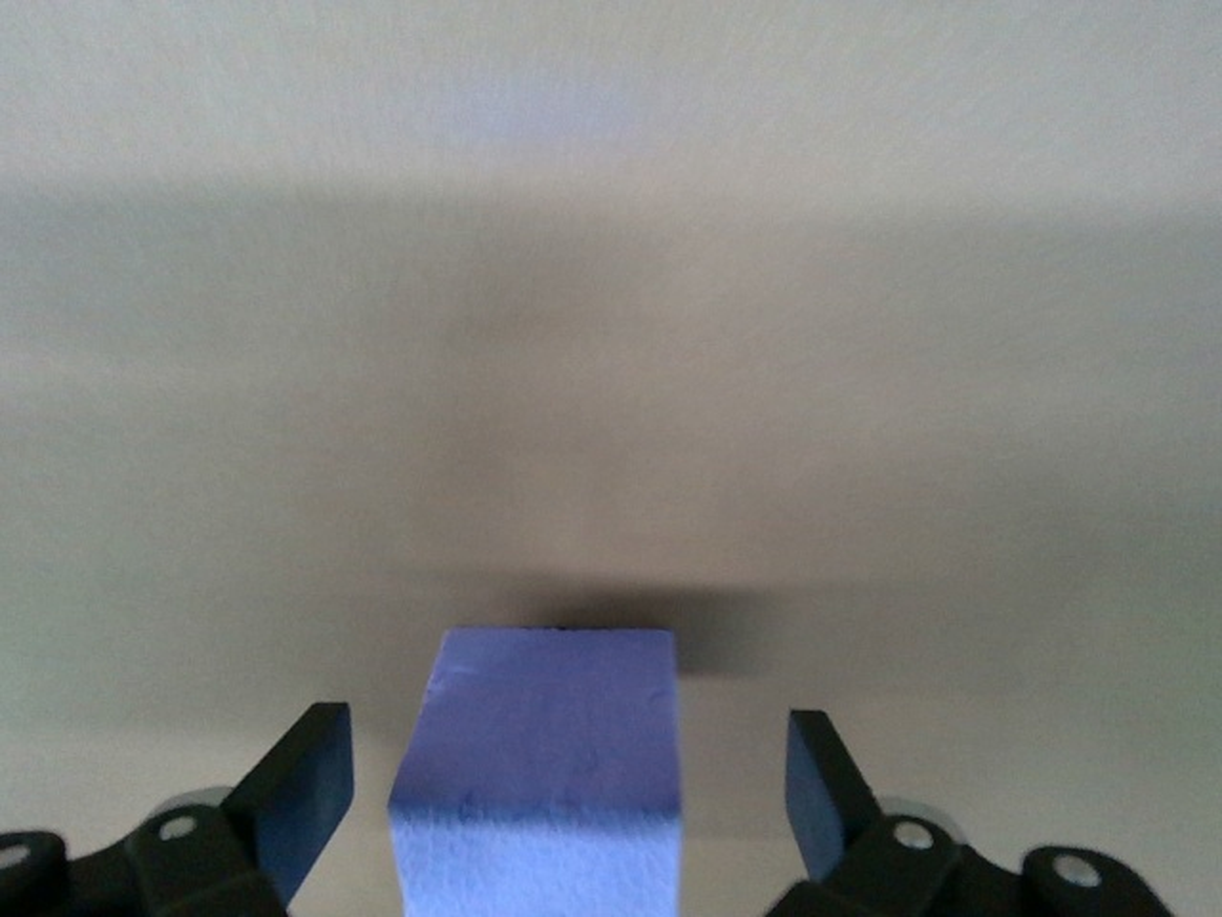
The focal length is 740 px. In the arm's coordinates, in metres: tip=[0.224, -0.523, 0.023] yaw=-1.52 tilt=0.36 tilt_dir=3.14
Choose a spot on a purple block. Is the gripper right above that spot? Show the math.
Purple block: at (537, 788)
Spot straight below the gripper: (570, 746)
Offset right in the picture: about -0.004 m
Offset up in the picture: about 0.011 m (measured parallel to the ground, though from here the point appears below the landing spot)
Picture right, in the arm's axes = (cos(yaw), sin(yaw)) = (cos(-1.52), sin(-1.52)) = (0.051, -0.999)
Picture up, in the arm's axes = (-sin(yaw), cos(yaw)) = (0.999, 0.051)
Move = offset right * picture right + offset up * picture up = -0.004 * (0.051, -0.999) + 0.011 * (0.999, 0.051) = (0.011, 0.005) m
Target = tip + move = (0.224, -0.523) + (0.011, 0.005) = (0.235, -0.518) m
Distance to move = sqrt(0.011^2 + 0.005^2) = 0.012 m
Lined up (within 0.02 m)? 0.012 < 0.02, so yes
